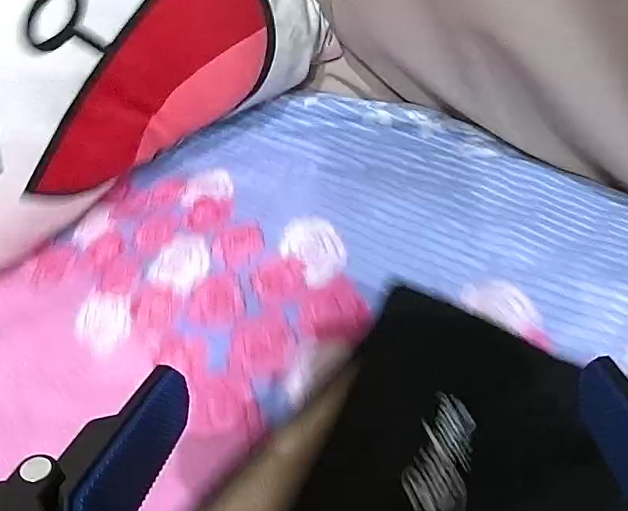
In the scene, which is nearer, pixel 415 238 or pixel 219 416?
pixel 219 416

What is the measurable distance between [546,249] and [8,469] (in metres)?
0.306

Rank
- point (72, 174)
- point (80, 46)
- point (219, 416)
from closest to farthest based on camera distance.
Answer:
point (219, 416), point (80, 46), point (72, 174)

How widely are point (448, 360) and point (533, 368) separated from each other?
40 mm

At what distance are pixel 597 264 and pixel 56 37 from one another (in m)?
0.321

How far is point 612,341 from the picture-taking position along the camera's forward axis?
0.196 metres

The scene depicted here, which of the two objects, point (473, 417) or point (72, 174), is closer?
point (473, 417)

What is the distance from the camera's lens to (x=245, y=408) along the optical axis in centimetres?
20.5

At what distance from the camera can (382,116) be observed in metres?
0.324

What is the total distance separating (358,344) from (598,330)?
0.117 m

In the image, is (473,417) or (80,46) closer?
(473,417)

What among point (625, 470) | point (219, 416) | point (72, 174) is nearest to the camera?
point (625, 470)

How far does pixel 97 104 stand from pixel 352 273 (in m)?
0.179

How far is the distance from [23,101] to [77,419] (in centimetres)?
17.3

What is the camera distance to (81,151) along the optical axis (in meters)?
0.270

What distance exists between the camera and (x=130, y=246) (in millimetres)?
279

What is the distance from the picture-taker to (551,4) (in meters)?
0.190

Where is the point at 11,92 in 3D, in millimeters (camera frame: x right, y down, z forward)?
(-176, -87, 223)

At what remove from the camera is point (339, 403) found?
0.200 m

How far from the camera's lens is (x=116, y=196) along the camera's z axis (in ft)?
1.027

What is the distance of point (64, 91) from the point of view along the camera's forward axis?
0.786 feet

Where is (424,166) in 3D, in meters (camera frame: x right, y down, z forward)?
(0.068, -0.055, 0.289)

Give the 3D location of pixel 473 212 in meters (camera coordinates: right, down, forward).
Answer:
(0.090, -0.024, 0.261)
